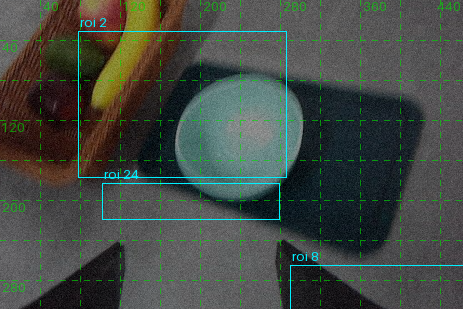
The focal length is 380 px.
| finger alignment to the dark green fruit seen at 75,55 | 15.3 cm left, then 2.4 cm up. |
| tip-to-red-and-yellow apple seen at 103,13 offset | 11.9 cm left, then 7.3 cm up, then 41.0 cm forward. |
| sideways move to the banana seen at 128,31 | 8.6 cm left. |
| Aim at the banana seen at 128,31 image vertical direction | Up. |
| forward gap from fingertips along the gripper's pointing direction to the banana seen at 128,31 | 39.4 cm. |
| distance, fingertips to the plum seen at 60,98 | 38.7 cm. |
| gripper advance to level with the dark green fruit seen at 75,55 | 38.7 cm. |
